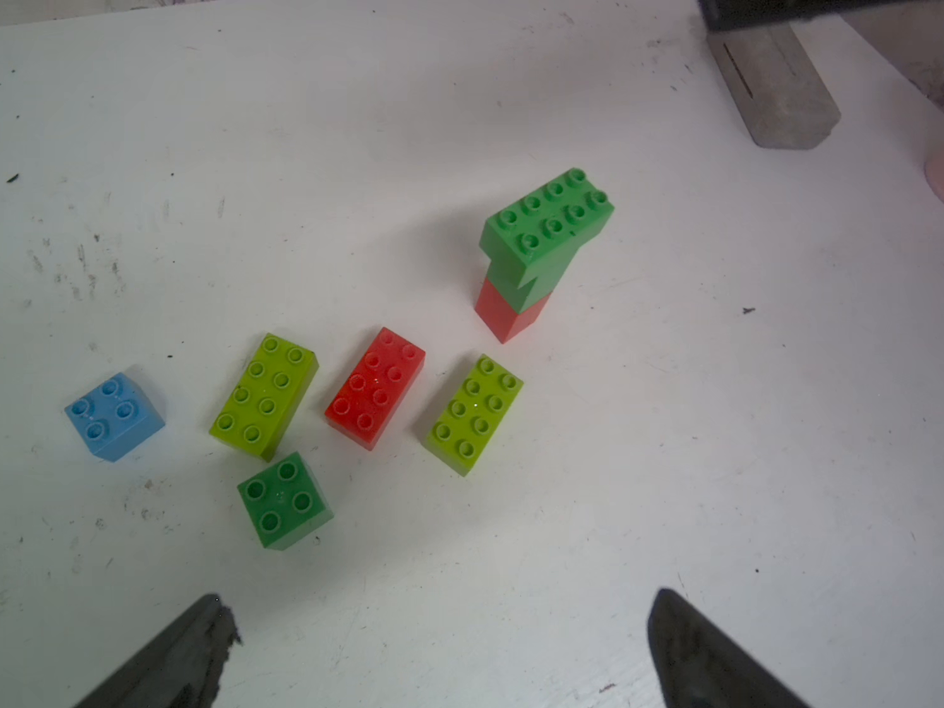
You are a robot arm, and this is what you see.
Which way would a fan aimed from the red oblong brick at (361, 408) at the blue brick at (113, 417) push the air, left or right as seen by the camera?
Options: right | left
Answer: left
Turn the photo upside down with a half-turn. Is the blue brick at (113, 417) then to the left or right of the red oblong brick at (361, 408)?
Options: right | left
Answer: right
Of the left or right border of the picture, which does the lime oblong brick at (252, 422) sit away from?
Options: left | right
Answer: right
